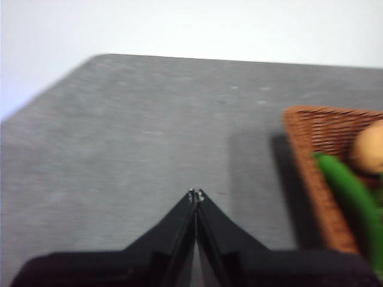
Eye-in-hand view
Operator: I need the distance between the fingertips and the long green vegetable at [350, 190].
Robot: Distance is 202 millimeters.
Operator: how far ahead of the gripper tips is the potato at [369, 146] along its axis
Robot: Around 177 millimeters forward.
Operator: Relative to my fingertips, how far to the side is the potato at [369, 146]?
Robot: 190 millimeters to the right, roughly.
